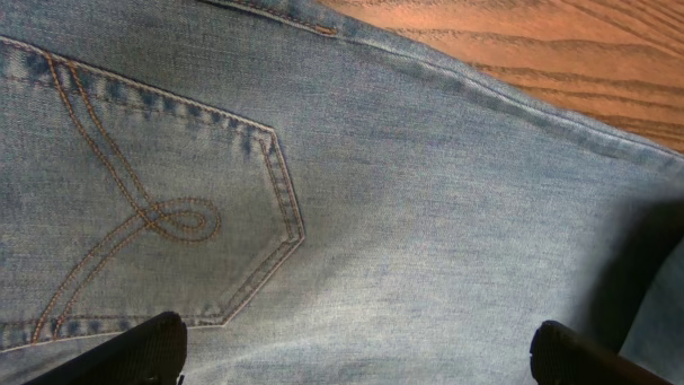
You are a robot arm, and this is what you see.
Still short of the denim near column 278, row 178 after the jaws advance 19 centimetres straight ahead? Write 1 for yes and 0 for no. 0
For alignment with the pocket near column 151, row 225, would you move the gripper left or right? left
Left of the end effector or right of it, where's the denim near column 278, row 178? left
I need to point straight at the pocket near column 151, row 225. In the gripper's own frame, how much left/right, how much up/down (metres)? left 0.108, down 0.020
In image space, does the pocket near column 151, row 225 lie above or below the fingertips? above
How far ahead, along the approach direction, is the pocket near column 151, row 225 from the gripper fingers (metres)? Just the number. 0.093
